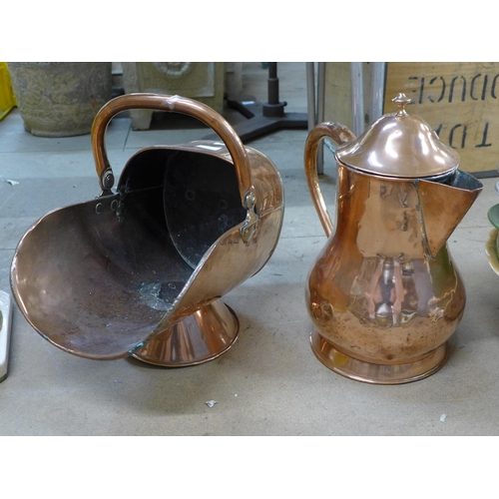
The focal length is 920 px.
The jug lid — real length? I need it in centimeters.
13.4 cm

Determine the length of the copper jug at (388, 249). I need it in centimeters.
33.6 cm

Need to know how long the jug base at (373, 368) is before moving on. I need it in centimeters.
15.2 cm

